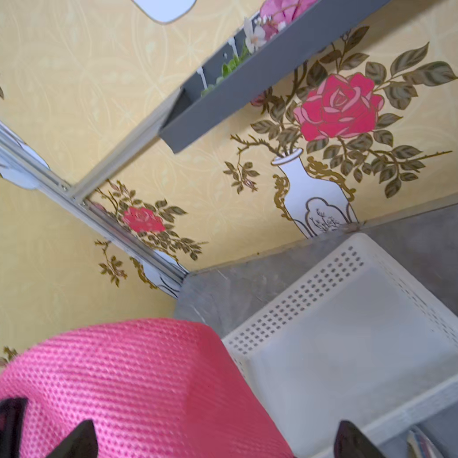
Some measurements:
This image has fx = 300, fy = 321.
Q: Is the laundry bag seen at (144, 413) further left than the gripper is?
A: Yes.
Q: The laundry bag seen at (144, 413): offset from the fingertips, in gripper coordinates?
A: 1.4 inches to the left / 1.8 inches down / 1.7 inches forward.
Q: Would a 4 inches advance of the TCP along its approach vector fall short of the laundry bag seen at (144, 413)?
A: No.
